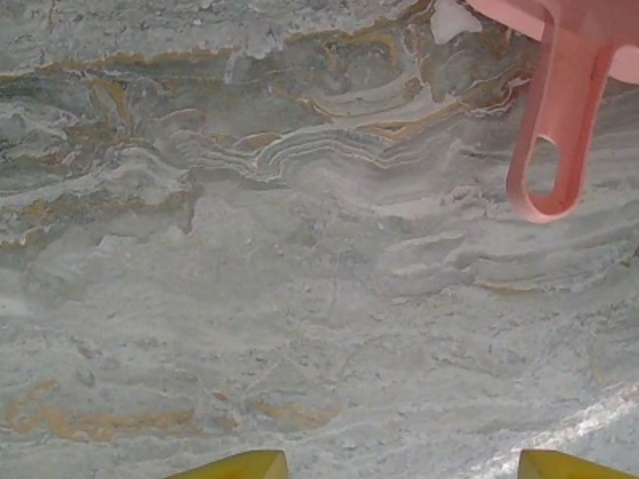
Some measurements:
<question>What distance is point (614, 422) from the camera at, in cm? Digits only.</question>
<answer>25.6</answer>
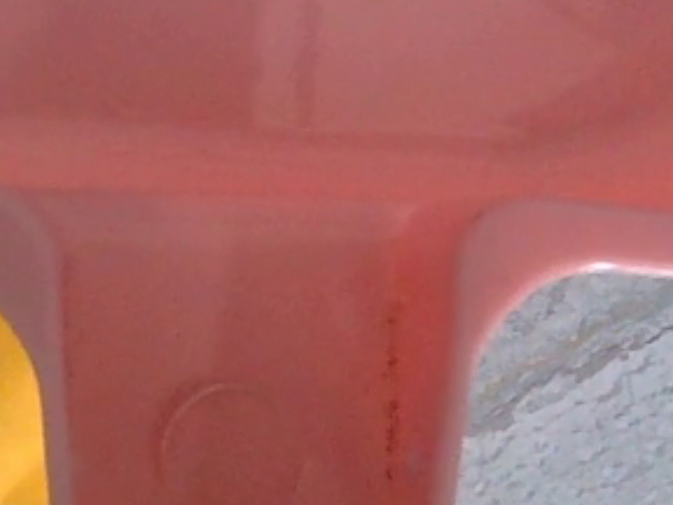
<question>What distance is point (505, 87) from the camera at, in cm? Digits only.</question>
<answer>9.8</answer>
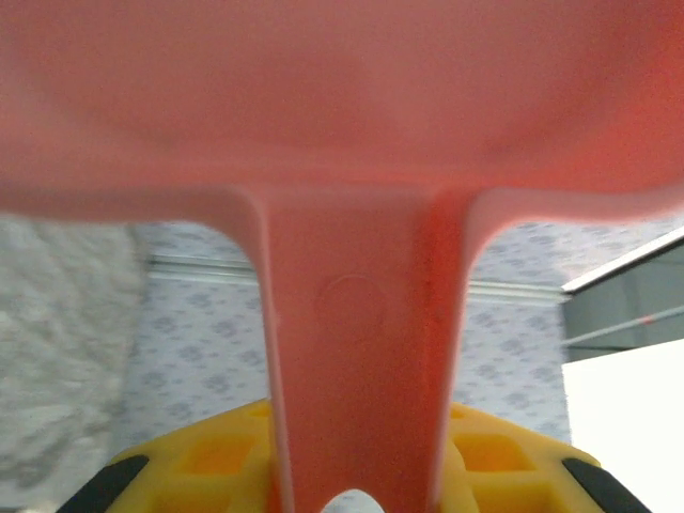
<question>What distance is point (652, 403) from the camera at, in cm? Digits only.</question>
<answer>169.1</answer>
